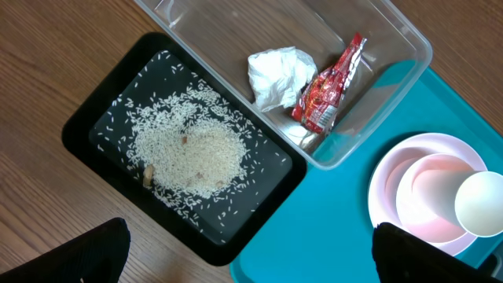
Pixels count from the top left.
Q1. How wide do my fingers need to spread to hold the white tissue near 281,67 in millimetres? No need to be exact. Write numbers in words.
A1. Eighty-five millimetres

